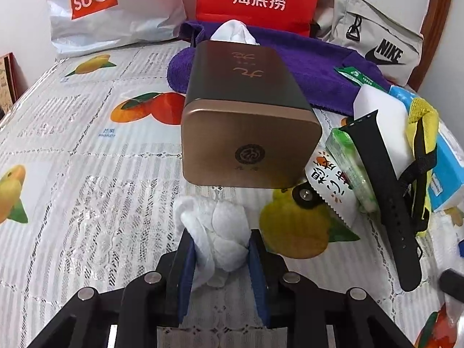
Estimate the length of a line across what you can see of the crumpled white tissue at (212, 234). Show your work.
Actual size ≈ 5.0 cm
Endpoints: (208, 197), (220, 287)
Size in pixels = √((220 - 208)² + (287 - 197)²) = 91 px
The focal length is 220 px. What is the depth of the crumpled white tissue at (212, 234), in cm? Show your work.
Distance from the camera = focal length × actual size / size in pixels = 220 × 5.0 / 91 = 12.1 cm
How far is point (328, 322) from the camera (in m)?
0.06
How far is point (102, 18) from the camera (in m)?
0.24
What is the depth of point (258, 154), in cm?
13.3
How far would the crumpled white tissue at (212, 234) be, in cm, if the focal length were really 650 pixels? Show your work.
Distance from the camera = focal length × actual size / size in pixels = 650 × 5.0 / 91 = 35.7 cm
